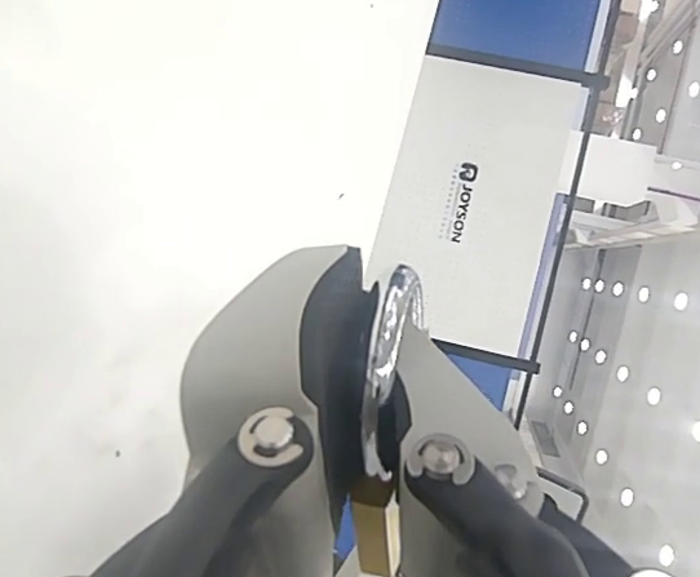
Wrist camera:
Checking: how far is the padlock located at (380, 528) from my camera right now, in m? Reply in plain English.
The padlock located at (380, 528) appears at a camera distance of 0.12 metres.
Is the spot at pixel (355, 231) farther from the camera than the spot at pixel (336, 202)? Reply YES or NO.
YES.
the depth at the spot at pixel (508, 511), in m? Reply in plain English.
In this image, the depth of the spot at pixel (508, 511) is roughly 0.08 metres.
